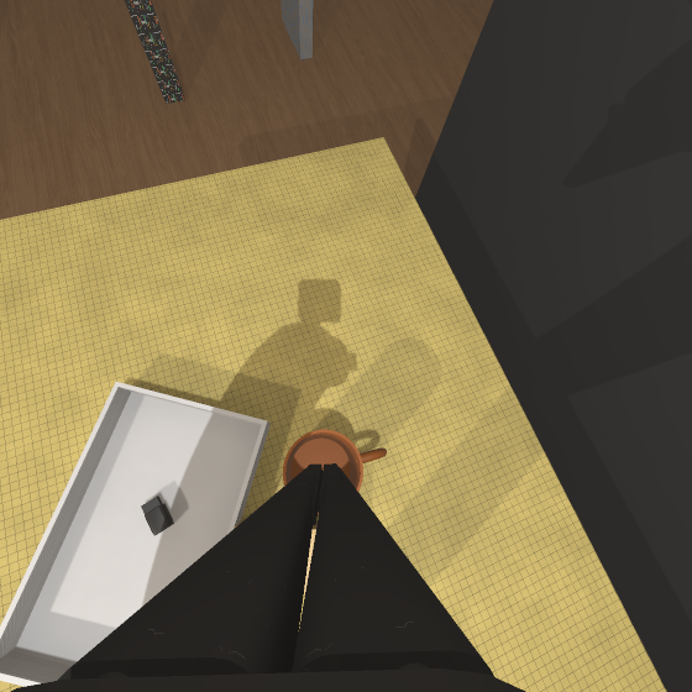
> If I drew a straight line from the plug at (157, 515) to the tray at (113, 531), how long would it be?
A) 21 mm
B) 13 mm
C) 59 mm
D) 35 mm
C
> How far off is the mug at (328, 454) from whoever took this picture?
A) 1464 mm
B) 822 mm
C) 461 mm
C
> Depth check: which is nearer the camera, point (646, 447) or the plug at (157, 515)?
A) the plug at (157, 515)
B) point (646, 447)
A
> Looking at this photo, what's the depth of the tray at (113, 531)?
A) 413 mm
B) 208 mm
A
> Is point (95, 78) less than 3000 mm out from the lens?
A) Yes
B) No
A
> Is it point (376, 355) or point (252, 491) that's closer to the camera?
A) point (252, 491)
B) point (376, 355)
A
> Check whether the distance from the camera to point (323, 421) is below 270 mm.
A) Yes
B) No
B
> For the log: distance between the mug at (328, 454) and point (208, 429)?
A) 158 mm
B) 723 mm
C) 338 mm
A
